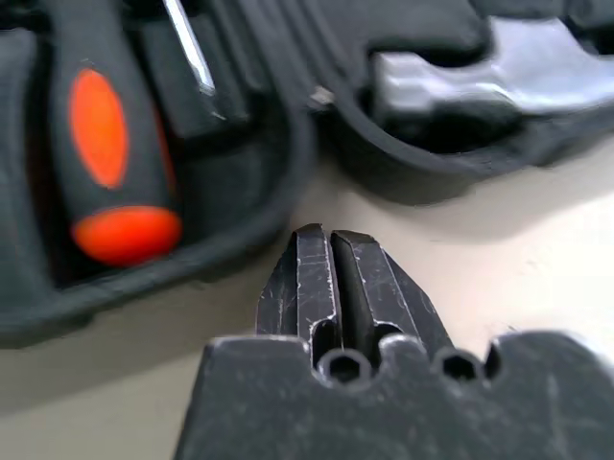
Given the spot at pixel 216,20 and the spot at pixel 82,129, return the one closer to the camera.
spot at pixel 82,129

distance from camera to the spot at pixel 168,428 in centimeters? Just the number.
8.8

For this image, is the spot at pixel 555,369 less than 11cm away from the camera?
yes

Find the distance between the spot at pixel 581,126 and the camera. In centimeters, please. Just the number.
10.4

